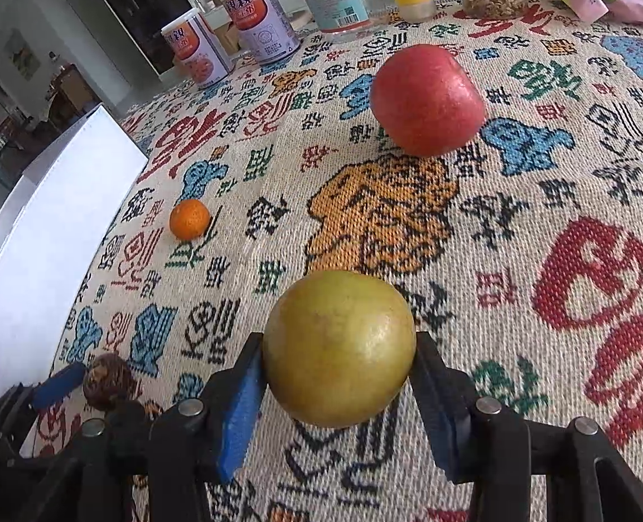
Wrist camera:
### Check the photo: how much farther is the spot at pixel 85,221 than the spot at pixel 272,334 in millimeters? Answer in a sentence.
The front-to-back separation from the spot at pixel 272,334 back to the spot at pixel 85,221 is 195 mm.

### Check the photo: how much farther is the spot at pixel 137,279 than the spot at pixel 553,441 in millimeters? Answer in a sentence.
The front-to-back separation from the spot at pixel 553,441 back to the spot at pixel 137,279 is 192 mm.

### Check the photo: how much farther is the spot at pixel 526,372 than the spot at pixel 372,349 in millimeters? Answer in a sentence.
The front-to-back separation from the spot at pixel 372,349 back to the spot at pixel 526,372 is 22 mm.

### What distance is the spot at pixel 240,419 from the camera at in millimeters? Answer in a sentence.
The camera sees the spot at pixel 240,419 at a depth of 78 mm.

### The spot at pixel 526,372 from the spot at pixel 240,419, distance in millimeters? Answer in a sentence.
The distance separating the spot at pixel 526,372 and the spot at pixel 240,419 is roughly 107 mm.

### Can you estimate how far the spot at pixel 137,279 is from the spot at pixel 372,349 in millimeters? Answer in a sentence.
A straight line from the spot at pixel 372,349 to the spot at pixel 137,279 would be 230 mm long.

